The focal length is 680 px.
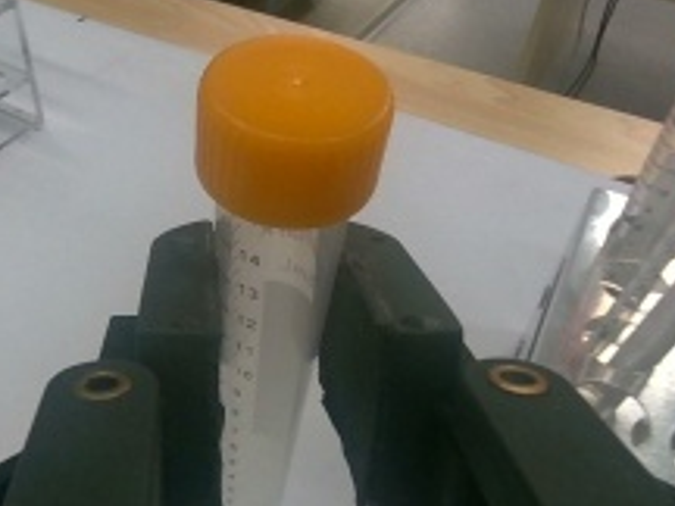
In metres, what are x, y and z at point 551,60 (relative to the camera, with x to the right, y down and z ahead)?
(0.468, -0.428, 1.642)

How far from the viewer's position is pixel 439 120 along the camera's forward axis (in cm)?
42.2

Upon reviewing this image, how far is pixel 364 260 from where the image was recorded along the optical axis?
9.3 cm

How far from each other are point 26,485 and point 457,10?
2.157 meters

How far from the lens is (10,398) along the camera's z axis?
22.7cm

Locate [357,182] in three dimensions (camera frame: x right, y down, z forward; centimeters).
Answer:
(0.2, -0.7, 7.3)

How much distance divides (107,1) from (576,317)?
0.435 meters

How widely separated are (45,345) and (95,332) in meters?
0.020

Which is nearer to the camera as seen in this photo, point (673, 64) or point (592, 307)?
point (592, 307)

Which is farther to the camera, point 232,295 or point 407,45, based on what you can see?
point 407,45

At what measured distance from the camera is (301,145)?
0.066 metres

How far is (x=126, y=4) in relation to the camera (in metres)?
0.494

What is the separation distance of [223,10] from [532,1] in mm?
1846

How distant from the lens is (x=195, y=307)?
0.080 m

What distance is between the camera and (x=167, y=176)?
12.81 inches

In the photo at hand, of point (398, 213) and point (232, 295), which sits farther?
point (398, 213)

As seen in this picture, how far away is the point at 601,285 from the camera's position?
198 mm
